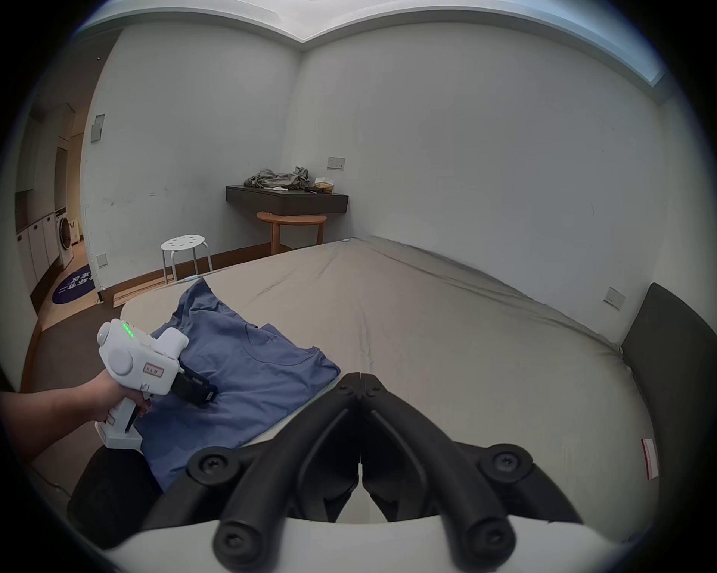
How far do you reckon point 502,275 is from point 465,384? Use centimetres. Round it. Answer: Approximately 95cm.
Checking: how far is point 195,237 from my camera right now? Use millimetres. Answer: Approximately 1122mm.
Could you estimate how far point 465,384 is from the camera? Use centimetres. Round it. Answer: Approximately 42cm.
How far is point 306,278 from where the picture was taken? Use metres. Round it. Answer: Approximately 0.75m.
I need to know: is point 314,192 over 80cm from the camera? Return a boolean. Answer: True
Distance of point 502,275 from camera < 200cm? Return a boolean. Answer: True
